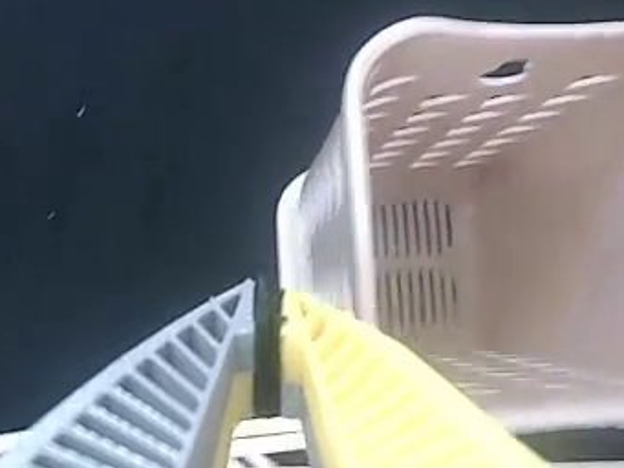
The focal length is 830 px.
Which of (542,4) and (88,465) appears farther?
(542,4)

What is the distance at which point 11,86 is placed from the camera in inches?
11.62

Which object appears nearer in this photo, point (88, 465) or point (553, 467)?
point (88, 465)

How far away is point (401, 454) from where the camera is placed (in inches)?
3.73

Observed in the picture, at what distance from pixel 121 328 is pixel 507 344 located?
0.13 metres

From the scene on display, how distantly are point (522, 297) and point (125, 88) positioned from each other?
15.7 centimetres

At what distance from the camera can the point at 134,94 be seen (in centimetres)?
29.9

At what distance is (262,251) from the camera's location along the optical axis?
11.84 inches

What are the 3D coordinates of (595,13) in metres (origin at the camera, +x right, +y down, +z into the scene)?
(0.114, -0.089, 0.325)

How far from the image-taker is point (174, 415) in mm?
101

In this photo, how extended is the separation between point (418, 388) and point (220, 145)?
0.680ft

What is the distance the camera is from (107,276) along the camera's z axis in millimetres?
294

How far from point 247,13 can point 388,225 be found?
0.10 meters

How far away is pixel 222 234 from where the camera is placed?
299mm

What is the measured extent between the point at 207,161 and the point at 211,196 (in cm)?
1.3

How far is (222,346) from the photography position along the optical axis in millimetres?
115

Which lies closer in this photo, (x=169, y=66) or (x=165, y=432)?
(x=165, y=432)

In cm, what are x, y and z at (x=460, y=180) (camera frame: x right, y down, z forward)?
(5.4, -1.9, 29.9)

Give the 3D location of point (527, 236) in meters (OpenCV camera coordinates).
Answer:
(0.071, 0.001, 0.272)

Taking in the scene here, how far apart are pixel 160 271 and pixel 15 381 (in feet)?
0.19

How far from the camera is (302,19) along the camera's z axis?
308mm
